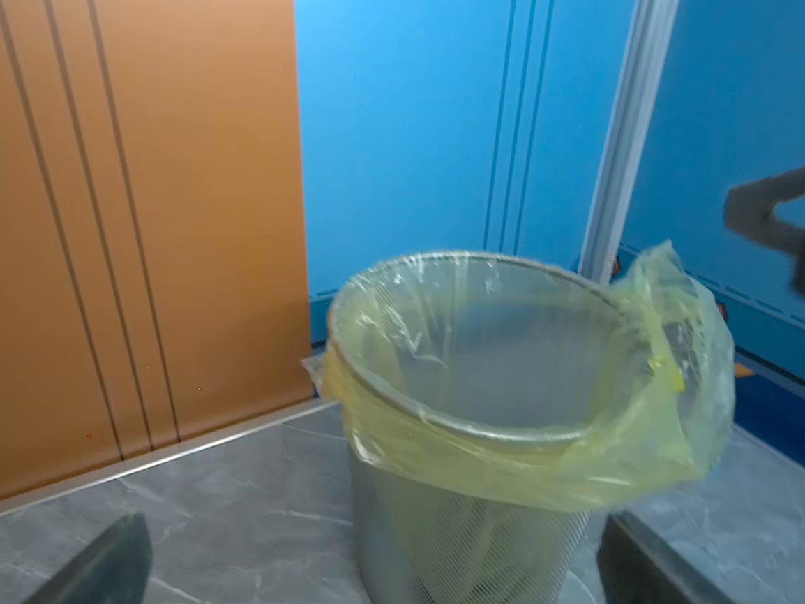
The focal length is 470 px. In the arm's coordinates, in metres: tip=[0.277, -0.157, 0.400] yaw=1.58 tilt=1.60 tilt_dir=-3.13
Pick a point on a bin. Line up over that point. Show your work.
Bin: pixel (454, 572)
Going straight down, the gripper lands: below the image
Offset right in the image ≈ 0.068 m
Offset up in the image ≈ 0.175 m
Image right, in the arm's axes = (cos(yaw), sin(yaw)) = (cos(1.58), sin(1.58)) = (-0.009, 1.000)
Image up, in the arm's axes = (-sin(yaw), cos(yaw)) = (-1.000, -0.009)
Move = offset right × image right + offset up × image up = 0.068 × (-0.009, 1.000) + 0.175 × (-1.000, -0.009) = (-0.176, 0.066) m
New position = tip + move = (0.277, -0.157) + (-0.176, 0.066) = (0.101, -0.091) m
Length of the move = √((-0.176)² + 0.066²) = 0.188 m
Lined up already (within 0.02 m)? 0.188 ≥ 0.02, so no
